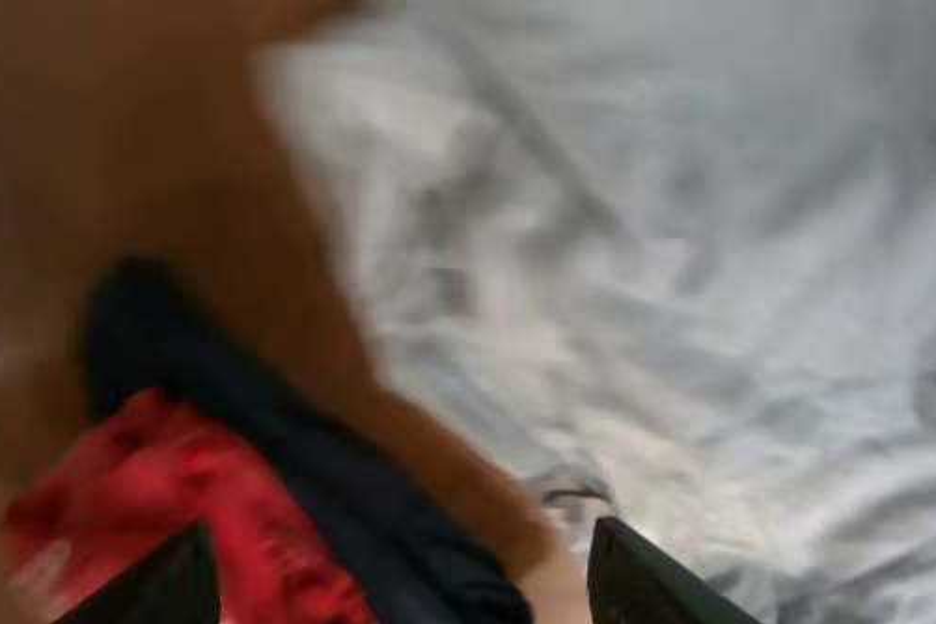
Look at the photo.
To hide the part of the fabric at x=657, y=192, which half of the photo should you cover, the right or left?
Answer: Right
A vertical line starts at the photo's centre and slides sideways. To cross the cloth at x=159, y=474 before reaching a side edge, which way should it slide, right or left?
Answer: Left
